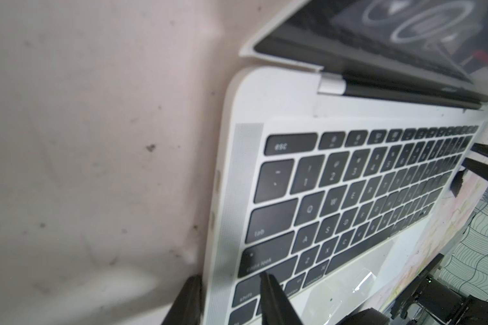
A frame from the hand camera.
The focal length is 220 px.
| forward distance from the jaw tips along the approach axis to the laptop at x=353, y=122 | 26 mm |
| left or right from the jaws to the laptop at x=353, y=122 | right |
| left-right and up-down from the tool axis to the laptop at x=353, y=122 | 51 mm right / 62 mm up |
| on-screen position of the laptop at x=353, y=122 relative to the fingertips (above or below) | above |
